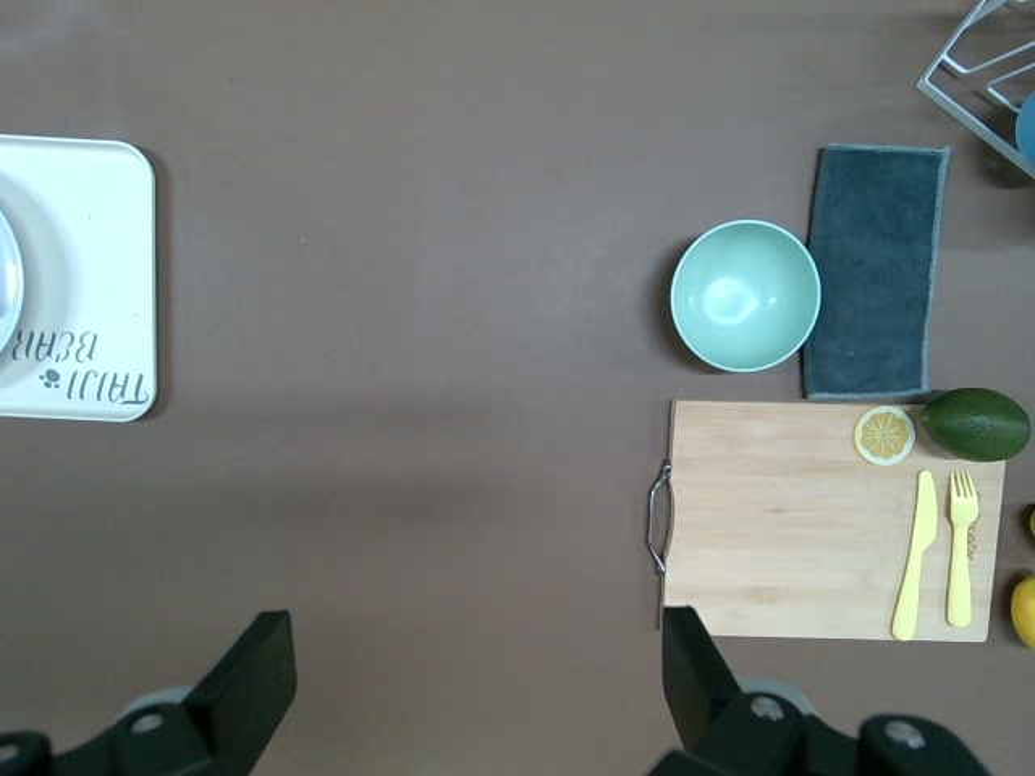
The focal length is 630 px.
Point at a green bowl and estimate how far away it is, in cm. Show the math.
Position in the image: (746, 283)
Edge pixels: (746, 220), (746, 371)
Size in the image = 371 − 220 = 151 px
Physical size ≈ 13.4 cm
Distance from the camera = focal length × physical size / size in the image = 630 × 13.4 / 151 = 55.9 cm
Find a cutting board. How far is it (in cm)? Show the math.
Position in the image: (788, 532)
Edge pixels: (672, 515), (997, 526)
Size in the image = √((997 − 672)² + (526 − 515)²) = 325 px
Physical size ≈ 32.5 cm
Distance from the camera = focal length × physical size / size in the image = 630 × 32.5 / 325 = 63.0 cm
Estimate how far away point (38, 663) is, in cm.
63.7
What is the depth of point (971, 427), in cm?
54.8
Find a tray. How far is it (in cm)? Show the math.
Position in the image: (76, 198)
Edge pixels: (78, 139), (78, 419)
Size in the image = 419 − 139 = 280 px
Physical size ≈ 26.6 cm
Distance from the camera = focal length × physical size / size in the image = 630 × 26.6 / 280 = 59.9 cm
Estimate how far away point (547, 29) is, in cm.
57.6
